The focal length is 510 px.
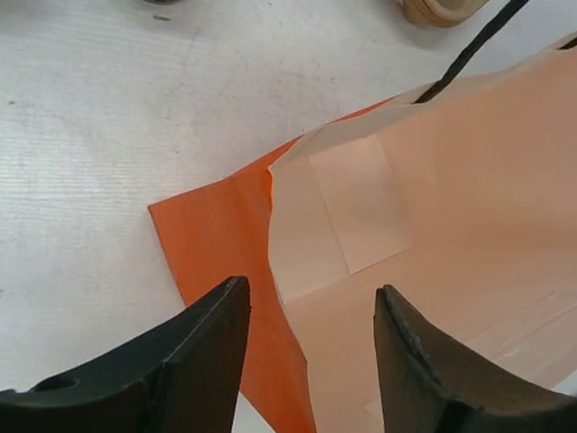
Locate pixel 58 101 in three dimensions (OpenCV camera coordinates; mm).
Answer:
(-162, -81, 373)

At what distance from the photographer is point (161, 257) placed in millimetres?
388

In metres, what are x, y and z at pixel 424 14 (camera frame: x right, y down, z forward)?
(0.116, -0.172, 0.428)

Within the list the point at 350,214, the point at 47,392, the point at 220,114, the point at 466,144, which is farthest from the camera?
the point at 350,214

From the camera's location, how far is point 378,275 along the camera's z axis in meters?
0.43

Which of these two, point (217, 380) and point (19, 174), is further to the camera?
point (19, 174)

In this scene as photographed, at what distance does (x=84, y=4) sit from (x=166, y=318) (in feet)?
0.78

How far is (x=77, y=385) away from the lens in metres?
0.07

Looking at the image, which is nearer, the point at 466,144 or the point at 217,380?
the point at 217,380

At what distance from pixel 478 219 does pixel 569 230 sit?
8.0 centimetres

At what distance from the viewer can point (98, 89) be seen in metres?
0.38

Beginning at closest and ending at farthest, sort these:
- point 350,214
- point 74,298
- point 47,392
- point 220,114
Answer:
1. point 47,392
2. point 74,298
3. point 220,114
4. point 350,214

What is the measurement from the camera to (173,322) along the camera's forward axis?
0.356 ft

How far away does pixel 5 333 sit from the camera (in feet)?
1.16

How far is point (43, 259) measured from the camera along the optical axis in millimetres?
364

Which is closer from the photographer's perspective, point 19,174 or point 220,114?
point 19,174

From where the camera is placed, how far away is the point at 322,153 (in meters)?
0.44

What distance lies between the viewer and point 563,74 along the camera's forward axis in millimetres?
250

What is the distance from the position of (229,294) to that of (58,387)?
0.06 m

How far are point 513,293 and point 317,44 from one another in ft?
0.92

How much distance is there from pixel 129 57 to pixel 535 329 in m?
0.33

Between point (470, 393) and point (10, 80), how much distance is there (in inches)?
15.15

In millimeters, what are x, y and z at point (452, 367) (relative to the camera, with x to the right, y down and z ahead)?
(27, 25, 82)
